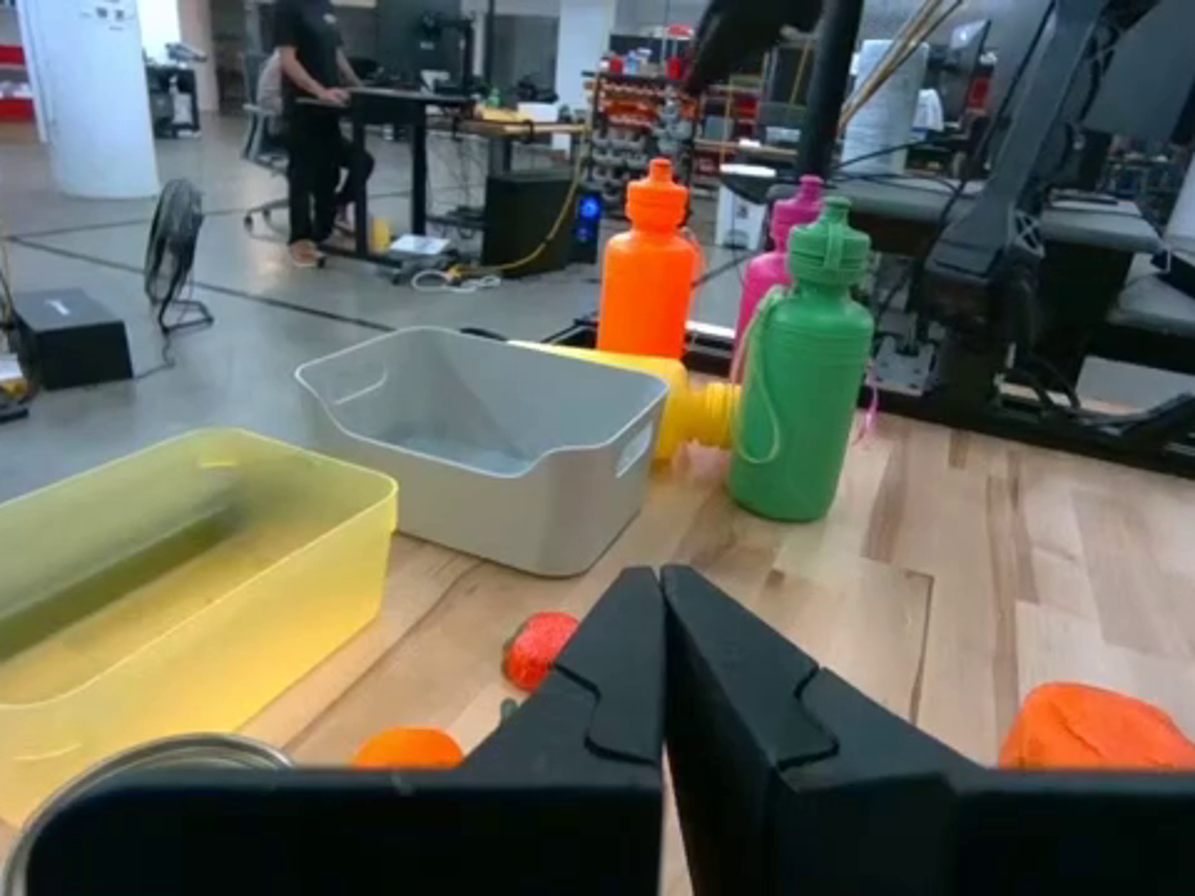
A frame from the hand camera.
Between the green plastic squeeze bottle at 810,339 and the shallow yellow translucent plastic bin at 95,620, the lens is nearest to the shallow yellow translucent plastic bin.
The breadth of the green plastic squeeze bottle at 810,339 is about 0.071 m.
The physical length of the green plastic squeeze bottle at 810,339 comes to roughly 0.195 m.
